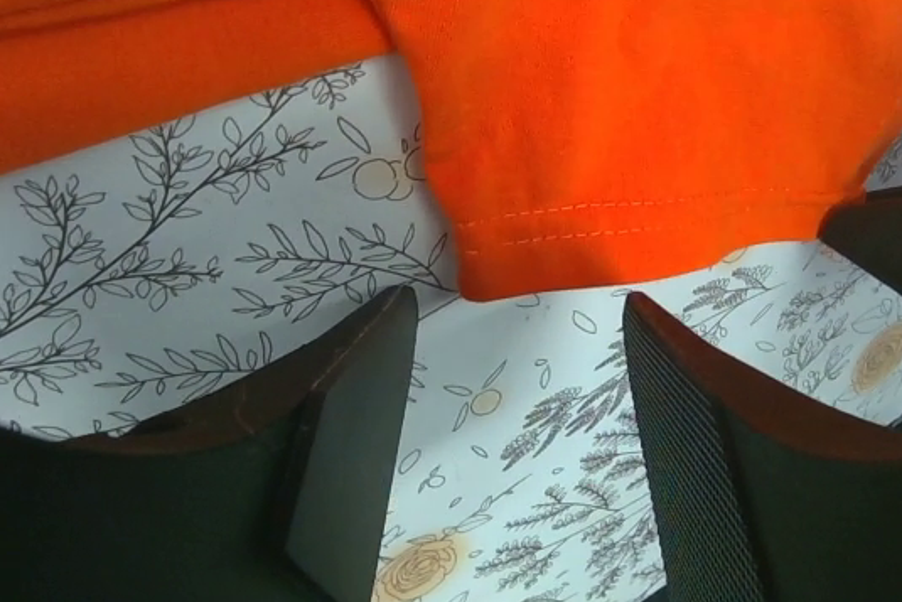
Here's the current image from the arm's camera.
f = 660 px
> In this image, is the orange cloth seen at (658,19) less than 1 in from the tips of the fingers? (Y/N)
N.
